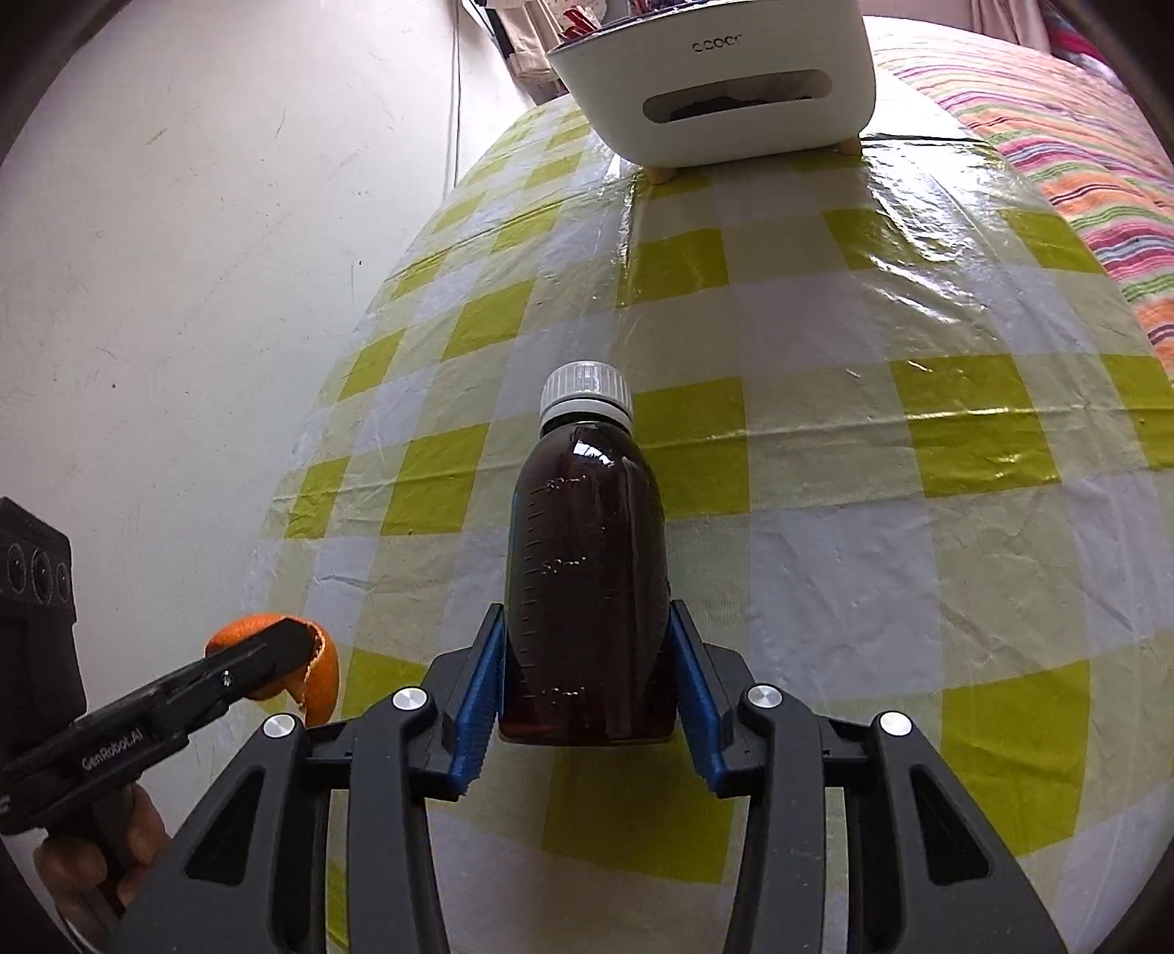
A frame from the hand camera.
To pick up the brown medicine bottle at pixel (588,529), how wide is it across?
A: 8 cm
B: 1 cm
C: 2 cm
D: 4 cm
D

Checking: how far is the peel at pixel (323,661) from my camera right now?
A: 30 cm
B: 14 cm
B

